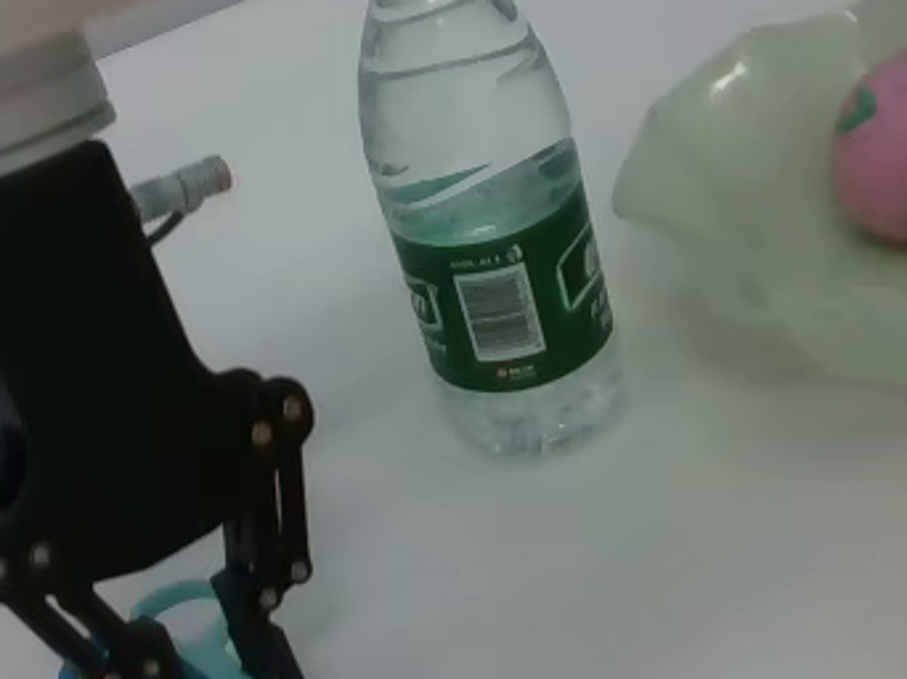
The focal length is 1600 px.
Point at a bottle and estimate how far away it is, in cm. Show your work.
Pixel: (489, 202)
Edge pixels: (373, 183), (571, 133)
Size in pixels = √((571 − 373)² + (183 − 133)²) = 204 px
Physical size ≈ 5.8 cm
Distance from the camera = focal length × physical size / size in pixels = 1600 × 5.8 / 204 = 45.5 cm
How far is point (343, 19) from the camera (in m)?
0.849
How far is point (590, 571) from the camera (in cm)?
45.2
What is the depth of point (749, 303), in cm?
48.0
